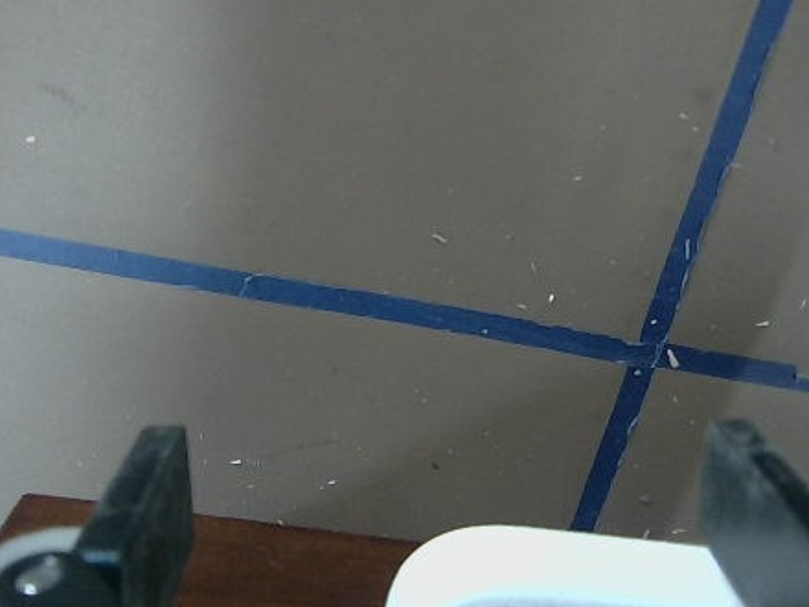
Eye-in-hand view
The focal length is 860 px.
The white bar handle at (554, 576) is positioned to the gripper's right.
